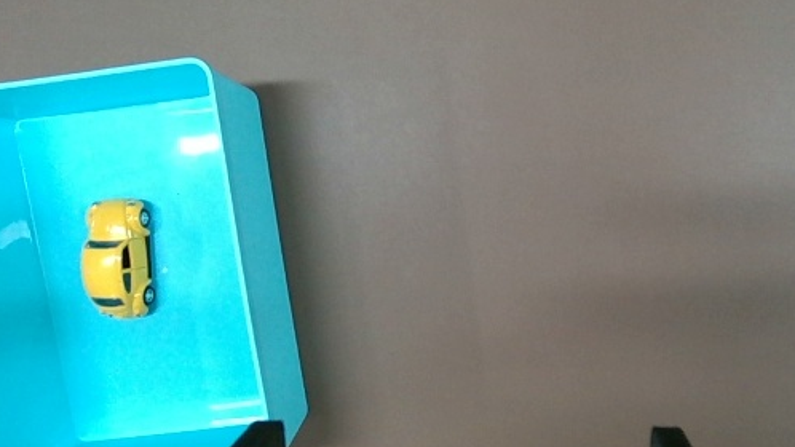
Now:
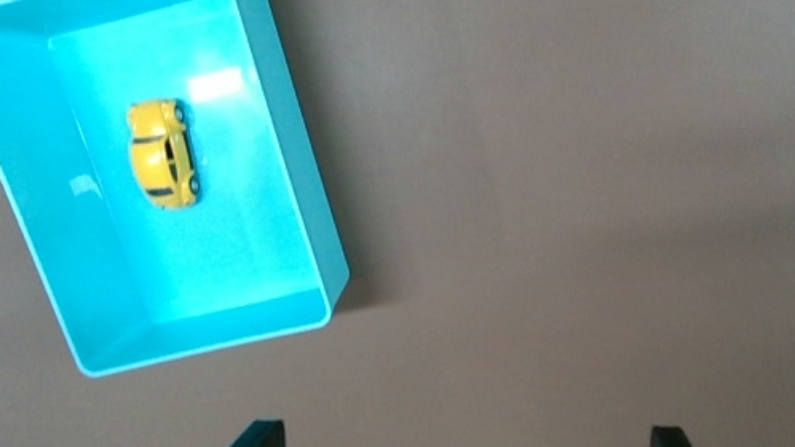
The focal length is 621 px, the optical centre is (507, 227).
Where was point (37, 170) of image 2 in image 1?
out of view
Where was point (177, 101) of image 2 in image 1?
[145, 203]
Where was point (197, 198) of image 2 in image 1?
[149, 310]
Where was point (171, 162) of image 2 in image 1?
[126, 270]
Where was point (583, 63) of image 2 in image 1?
[584, 211]
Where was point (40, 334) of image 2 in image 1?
out of view
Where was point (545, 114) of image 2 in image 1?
[538, 260]
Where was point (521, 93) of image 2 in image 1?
[515, 235]
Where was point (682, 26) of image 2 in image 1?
[691, 184]
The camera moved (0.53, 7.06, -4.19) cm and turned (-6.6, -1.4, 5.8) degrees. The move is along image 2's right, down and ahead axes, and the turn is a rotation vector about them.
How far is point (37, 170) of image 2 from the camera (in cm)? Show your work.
Match in image 1: out of view, so can't triangulate
Depth by eye ≈ 54.8 cm
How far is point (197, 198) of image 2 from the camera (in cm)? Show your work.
Match in image 1: (149, 310)
Lens distortion: small
With the camera's turn undone = (149, 310) rotated by (6.6, 1.4, -5.8) degrees = (179, 271)
Disparity in y = 271 - 198 = 73 px
Pixels from centre = 271 - 227 = 44 px
Depth = (focal length × move down - pixels from centre × move ahead) / disparity = (621 × 7.06 - 44 × (-4.19)) / 73 = (4384.26 - (-184.36)) / 73 = 4568.62 / 73 = 62.6 cm
